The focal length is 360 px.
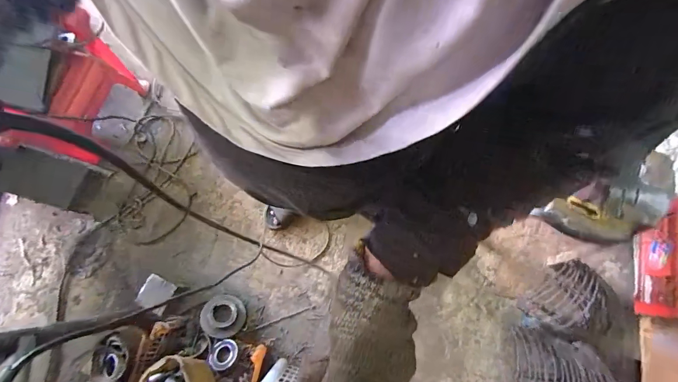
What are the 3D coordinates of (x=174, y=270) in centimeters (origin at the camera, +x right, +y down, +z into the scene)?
(-57.2, 27.6, 125.3)

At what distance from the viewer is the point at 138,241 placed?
4.140ft

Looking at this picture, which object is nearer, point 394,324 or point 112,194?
point 394,324

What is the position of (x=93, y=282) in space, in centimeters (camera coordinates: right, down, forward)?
(-84.1, 31.2, 123.5)

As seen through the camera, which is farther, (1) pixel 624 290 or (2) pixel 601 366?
(1) pixel 624 290

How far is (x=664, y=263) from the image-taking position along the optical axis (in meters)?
1.00

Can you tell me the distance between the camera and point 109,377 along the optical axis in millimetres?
1064

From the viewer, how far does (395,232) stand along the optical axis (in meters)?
0.30

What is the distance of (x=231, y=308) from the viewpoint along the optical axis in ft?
3.72

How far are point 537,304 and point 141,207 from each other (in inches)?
54.81

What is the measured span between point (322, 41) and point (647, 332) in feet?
4.46

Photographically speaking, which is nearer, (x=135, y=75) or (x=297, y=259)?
(x=297, y=259)

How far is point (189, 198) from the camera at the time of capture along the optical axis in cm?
130.2

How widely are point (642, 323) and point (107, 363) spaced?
1.61 meters

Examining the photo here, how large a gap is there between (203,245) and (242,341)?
0.36 metres

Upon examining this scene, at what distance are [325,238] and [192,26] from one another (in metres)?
1.10

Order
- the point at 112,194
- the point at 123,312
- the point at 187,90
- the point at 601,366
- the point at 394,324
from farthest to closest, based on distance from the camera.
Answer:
1. the point at 112,194
2. the point at 123,312
3. the point at 601,366
4. the point at 394,324
5. the point at 187,90

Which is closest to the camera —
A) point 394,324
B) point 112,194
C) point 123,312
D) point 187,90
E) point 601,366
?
point 187,90

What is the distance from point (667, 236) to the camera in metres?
1.01

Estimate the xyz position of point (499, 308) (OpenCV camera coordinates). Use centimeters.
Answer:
(53.9, 39.4, 121.1)

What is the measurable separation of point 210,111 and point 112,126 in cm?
131.6

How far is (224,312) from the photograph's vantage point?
1.12 metres

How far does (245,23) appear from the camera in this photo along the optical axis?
0.660ft
